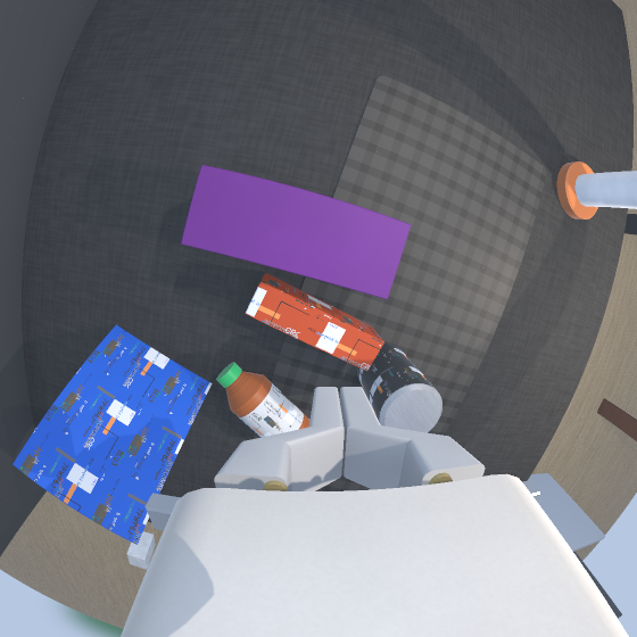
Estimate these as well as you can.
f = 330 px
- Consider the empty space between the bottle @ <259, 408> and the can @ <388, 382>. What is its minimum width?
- 8 cm
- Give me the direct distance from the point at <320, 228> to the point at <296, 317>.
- 10 cm
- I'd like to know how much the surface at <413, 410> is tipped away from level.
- 0°
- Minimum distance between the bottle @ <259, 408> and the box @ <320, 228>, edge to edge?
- 13 cm
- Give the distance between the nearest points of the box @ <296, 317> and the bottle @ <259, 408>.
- 7 cm
